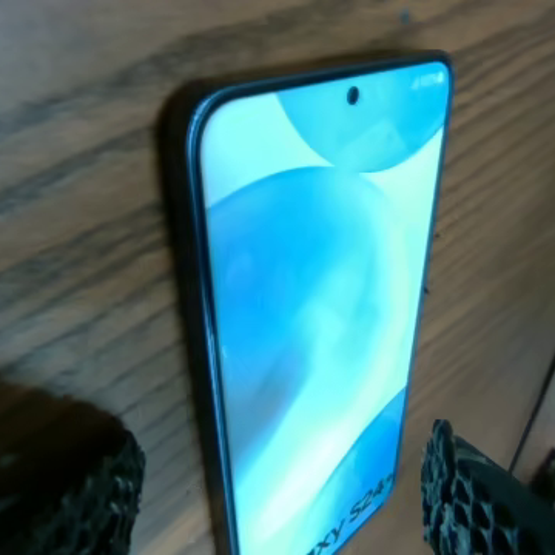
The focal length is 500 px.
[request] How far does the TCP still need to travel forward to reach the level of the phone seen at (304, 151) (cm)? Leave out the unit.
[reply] 2.1
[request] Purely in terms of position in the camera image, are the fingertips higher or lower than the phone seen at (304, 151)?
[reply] lower
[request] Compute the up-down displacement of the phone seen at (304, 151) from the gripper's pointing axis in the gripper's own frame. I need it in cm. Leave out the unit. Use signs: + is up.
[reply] 5.3
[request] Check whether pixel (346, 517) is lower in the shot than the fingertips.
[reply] yes
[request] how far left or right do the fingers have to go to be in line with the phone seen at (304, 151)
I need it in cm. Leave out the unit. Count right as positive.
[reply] 0.4
